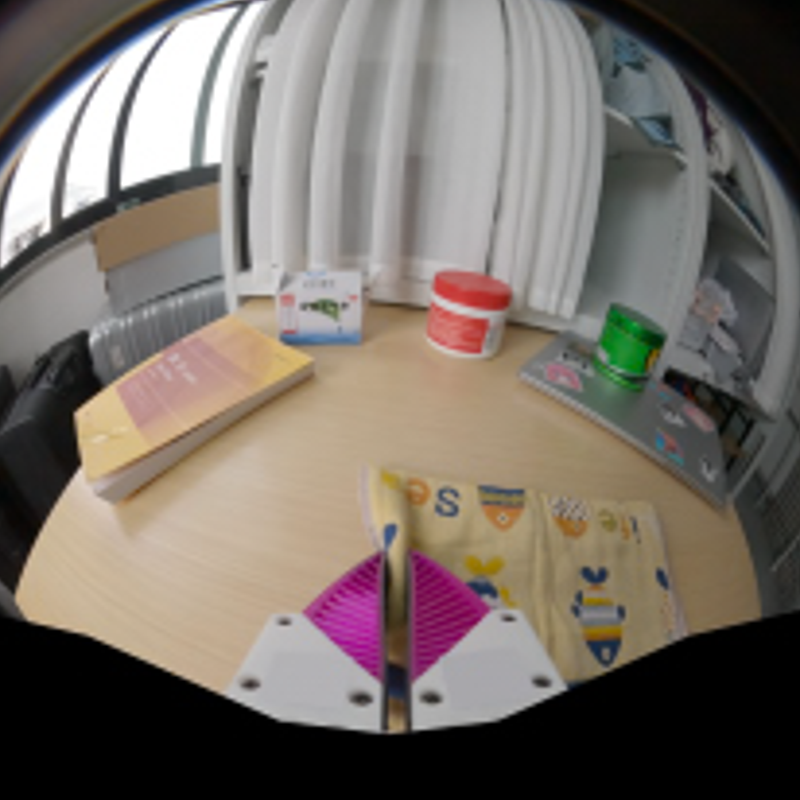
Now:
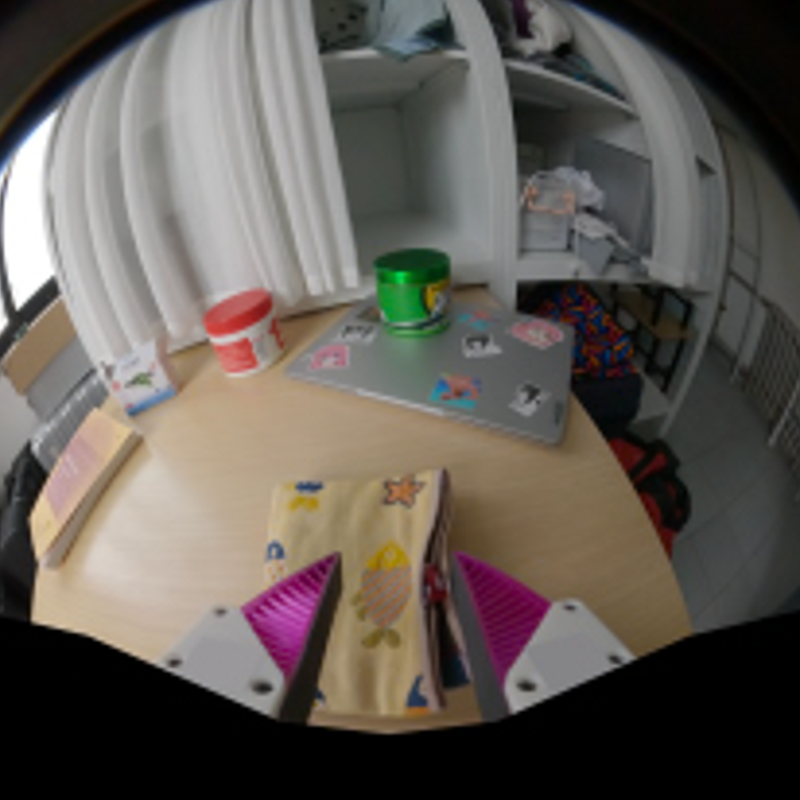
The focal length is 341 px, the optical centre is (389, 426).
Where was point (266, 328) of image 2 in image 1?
[502, 319]
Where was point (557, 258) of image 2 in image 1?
[695, 357]
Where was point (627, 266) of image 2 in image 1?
[737, 381]
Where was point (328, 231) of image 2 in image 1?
[570, 257]
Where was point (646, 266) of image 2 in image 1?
[752, 387]
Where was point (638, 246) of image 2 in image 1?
[749, 368]
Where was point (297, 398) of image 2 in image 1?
[531, 402]
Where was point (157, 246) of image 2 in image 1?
[396, 177]
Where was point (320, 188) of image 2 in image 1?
[578, 216]
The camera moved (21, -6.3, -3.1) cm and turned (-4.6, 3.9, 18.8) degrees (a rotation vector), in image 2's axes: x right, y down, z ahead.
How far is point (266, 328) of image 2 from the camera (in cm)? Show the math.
In image 1: (502, 319)
Lens distortion: too large to triangulate
Estimated depth ≈ 39.5 cm
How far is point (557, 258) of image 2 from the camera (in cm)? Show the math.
In image 1: (695, 357)
Lens distortion: too large to triangulate
Estimated depth ≈ 50.7 cm
